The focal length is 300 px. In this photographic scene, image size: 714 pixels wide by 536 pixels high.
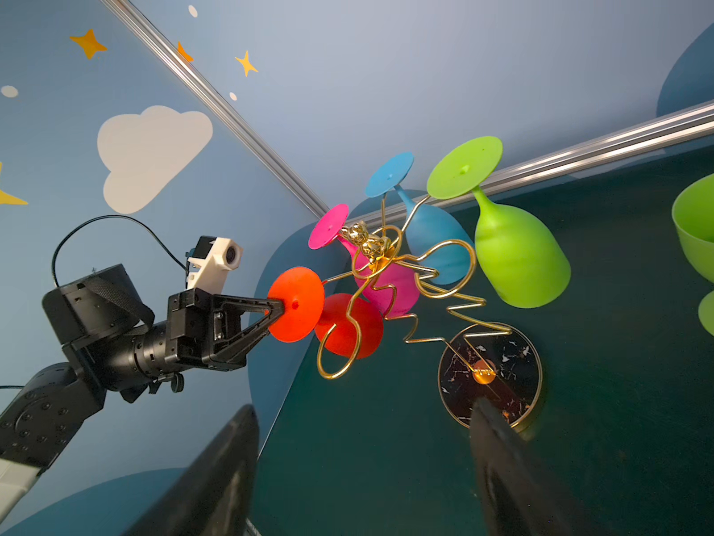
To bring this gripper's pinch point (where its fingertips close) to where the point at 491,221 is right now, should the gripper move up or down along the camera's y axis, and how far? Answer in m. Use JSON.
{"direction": "up", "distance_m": 0.090}

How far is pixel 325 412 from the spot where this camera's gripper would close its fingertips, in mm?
617

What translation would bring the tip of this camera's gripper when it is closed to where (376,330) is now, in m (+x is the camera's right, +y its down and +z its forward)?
(0.026, 0.030, 0.296)

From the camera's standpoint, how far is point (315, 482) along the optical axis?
22.96 inches

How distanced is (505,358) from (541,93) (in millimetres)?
406

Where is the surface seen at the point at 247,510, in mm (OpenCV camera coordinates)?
(-30, 62, 87)

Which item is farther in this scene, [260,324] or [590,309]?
[590,309]

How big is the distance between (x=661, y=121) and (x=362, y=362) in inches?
24.67

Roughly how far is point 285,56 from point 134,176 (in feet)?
1.365

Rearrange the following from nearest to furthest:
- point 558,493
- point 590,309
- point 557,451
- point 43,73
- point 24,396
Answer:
point 558,493 < point 24,396 < point 557,451 < point 590,309 < point 43,73

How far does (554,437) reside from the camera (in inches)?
14.98

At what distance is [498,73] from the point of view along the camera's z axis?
48.1 centimetres

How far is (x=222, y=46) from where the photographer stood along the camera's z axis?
640 millimetres

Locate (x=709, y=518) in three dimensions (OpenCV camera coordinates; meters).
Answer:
(0.309, 0.205, 0.280)

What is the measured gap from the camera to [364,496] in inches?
19.93

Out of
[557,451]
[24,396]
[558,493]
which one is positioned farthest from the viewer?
[557,451]

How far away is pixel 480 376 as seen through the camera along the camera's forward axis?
461 millimetres

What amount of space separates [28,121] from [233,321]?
622 mm

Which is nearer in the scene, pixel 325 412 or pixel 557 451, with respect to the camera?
pixel 557 451

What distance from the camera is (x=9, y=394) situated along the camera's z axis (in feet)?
1.755

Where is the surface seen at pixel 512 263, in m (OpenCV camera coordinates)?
(0.160, -0.005, 0.311)

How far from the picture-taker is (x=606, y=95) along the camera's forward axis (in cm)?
45.3

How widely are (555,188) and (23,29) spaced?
3.514ft

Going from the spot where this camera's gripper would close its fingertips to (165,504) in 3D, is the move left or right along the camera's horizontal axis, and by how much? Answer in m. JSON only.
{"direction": "left", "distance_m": 0.035}

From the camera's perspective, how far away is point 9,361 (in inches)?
21.05

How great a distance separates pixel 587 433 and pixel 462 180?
12.60 inches
